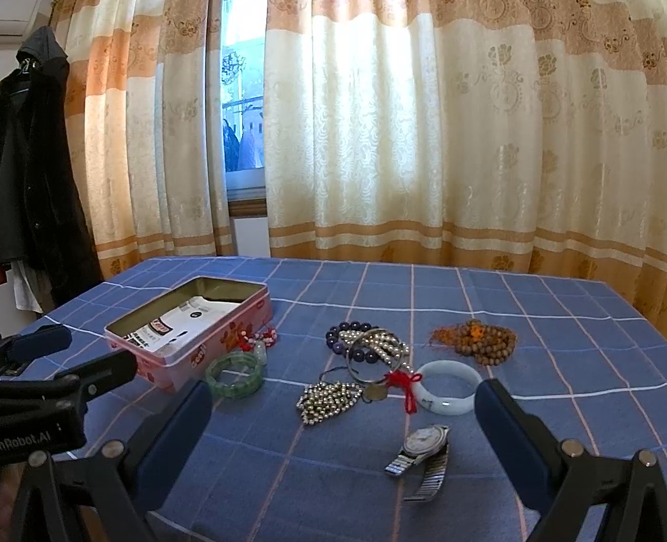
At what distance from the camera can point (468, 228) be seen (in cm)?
88.2

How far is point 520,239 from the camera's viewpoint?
0.821 metres

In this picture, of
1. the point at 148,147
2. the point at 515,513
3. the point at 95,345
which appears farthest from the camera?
the point at 148,147

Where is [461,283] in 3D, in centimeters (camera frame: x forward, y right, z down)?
(52.9, 22.8, 1.9)

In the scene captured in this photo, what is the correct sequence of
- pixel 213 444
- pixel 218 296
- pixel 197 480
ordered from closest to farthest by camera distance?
1. pixel 197 480
2. pixel 213 444
3. pixel 218 296

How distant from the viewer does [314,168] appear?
87.9cm

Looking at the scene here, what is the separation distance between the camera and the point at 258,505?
16.7cm

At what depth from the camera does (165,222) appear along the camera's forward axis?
1.030 meters

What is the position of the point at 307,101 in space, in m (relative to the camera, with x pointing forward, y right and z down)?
(0.876, -0.081, -0.529)

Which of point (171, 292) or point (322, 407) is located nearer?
point (322, 407)

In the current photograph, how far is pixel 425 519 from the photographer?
152 mm

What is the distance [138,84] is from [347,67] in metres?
0.829

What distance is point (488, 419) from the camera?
0.086 m

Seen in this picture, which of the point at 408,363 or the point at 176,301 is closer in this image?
the point at 408,363

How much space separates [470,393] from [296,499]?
191 millimetres

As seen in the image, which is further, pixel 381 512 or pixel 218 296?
pixel 218 296

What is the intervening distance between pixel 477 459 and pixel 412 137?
876 mm

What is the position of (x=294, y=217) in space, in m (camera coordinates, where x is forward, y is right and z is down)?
(1.008, -0.125, -0.175)

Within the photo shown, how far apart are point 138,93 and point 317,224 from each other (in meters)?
0.918

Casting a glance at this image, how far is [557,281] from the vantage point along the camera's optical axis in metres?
0.523

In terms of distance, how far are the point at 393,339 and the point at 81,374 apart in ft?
1.011

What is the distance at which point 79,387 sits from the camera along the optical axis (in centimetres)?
9.9

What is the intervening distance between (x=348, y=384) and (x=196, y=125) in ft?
3.151
